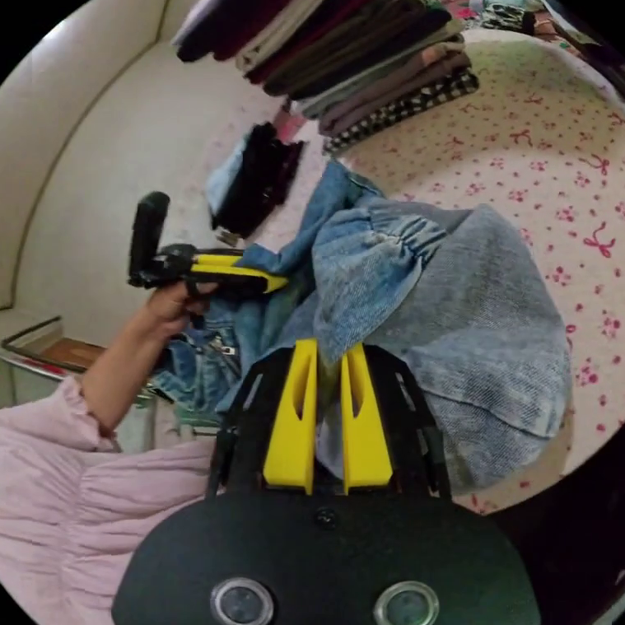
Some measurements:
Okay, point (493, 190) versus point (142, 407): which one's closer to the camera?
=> point (493, 190)
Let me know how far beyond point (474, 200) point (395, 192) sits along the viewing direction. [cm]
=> 10.3
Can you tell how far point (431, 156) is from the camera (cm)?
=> 25.9
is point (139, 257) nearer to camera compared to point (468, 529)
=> no
